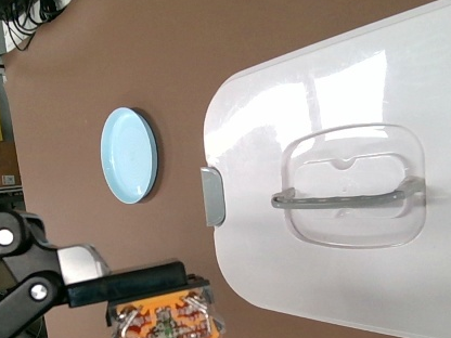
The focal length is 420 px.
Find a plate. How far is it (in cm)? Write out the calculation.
Location: (128, 143)
Endpoints: (129, 108), (129, 203)
Apparent size = 203 − 108 = 95 px
Real size ≈ 18.4 cm
Distance = focal length × real size / apparent size = 420 × 18.4 / 95 = 81.3 cm
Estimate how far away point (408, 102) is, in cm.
29.3
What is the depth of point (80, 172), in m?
1.02
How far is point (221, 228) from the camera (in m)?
0.45
